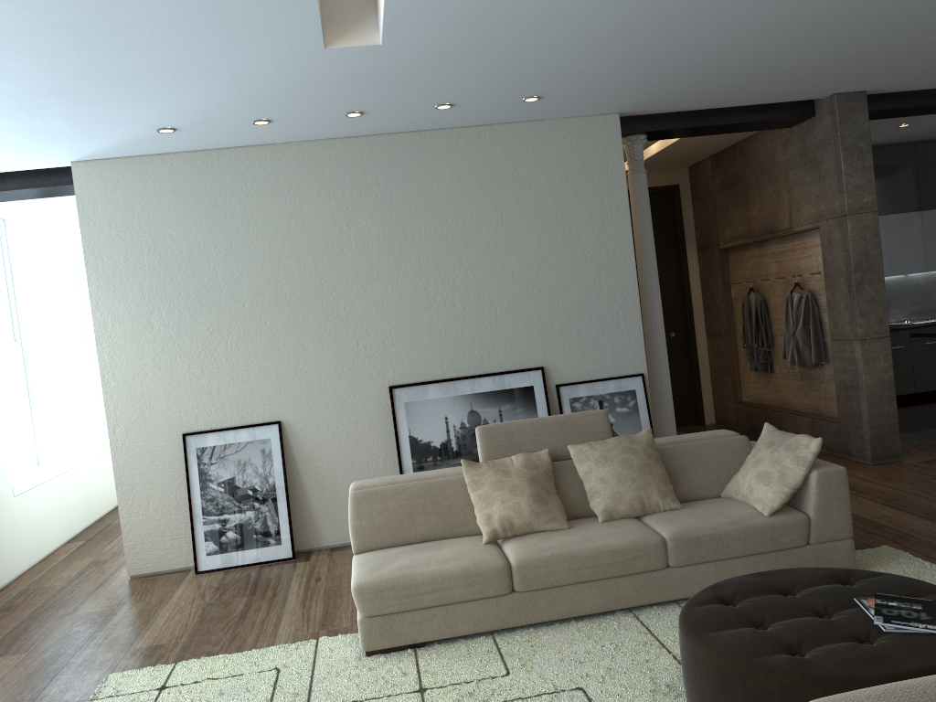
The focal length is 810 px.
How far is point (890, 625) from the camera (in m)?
2.807
